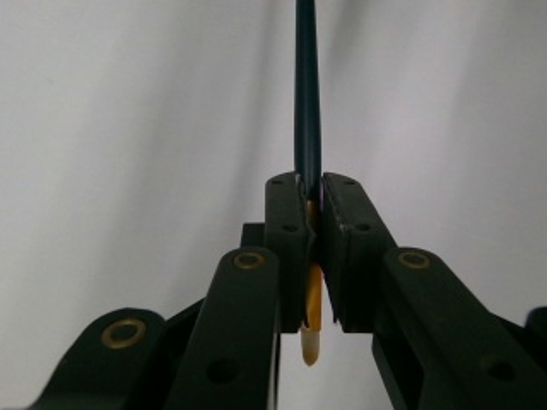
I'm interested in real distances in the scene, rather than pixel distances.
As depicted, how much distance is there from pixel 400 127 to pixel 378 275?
0.363ft

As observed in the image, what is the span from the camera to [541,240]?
6.45 inches

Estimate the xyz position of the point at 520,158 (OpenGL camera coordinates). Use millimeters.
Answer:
(115, 22, -168)

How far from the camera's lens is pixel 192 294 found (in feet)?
0.531

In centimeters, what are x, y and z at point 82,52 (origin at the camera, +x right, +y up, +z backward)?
(-8.9, 7.1, -17.4)

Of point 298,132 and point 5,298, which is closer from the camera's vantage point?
point 298,132

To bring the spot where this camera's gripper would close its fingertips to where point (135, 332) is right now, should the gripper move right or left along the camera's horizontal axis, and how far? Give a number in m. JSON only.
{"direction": "left", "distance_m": 0.035}

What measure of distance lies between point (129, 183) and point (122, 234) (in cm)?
2.3

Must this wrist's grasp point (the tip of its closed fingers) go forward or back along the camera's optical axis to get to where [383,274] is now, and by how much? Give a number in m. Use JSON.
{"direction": "back", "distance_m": 0.038}

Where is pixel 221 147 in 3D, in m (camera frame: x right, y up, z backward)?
(-0.023, 0.026, -0.169)

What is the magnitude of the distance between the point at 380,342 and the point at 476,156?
127 millimetres

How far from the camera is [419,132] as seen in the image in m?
0.170

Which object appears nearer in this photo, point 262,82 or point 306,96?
point 306,96

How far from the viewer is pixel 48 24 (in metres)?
0.176

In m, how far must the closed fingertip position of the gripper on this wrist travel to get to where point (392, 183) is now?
0.070

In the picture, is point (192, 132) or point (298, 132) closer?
point (298, 132)

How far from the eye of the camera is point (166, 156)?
169 mm

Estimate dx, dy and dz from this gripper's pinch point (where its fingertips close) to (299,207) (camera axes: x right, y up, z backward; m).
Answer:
(-0.007, 0.001, 0.024)

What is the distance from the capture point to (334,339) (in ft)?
0.523

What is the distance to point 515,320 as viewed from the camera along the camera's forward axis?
16.0 centimetres

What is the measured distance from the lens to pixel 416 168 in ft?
0.551

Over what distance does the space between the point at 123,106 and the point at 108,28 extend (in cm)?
4.0

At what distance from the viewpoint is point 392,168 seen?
168 mm

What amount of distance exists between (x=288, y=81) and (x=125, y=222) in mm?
98

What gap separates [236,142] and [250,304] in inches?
4.66
